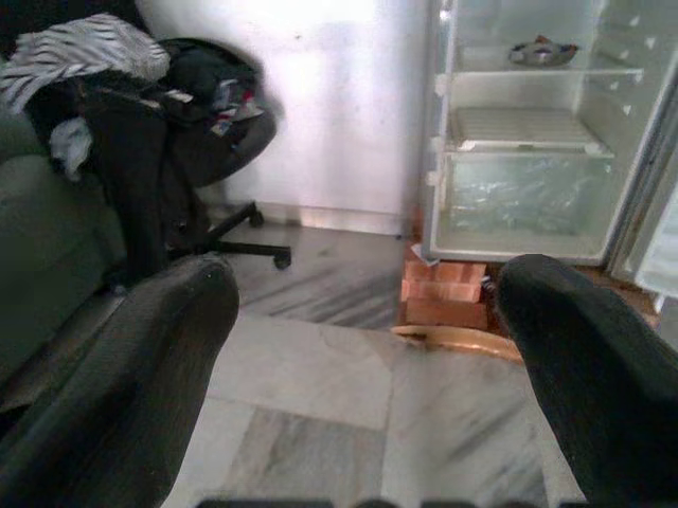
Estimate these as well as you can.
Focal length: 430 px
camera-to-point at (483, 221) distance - 1.064 metres.
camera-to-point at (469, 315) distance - 1.074 metres.
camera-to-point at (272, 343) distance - 1.114 metres.
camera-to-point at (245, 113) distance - 1.169 metres.
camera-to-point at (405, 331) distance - 1.062 metres.
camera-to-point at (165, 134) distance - 0.886 metres.
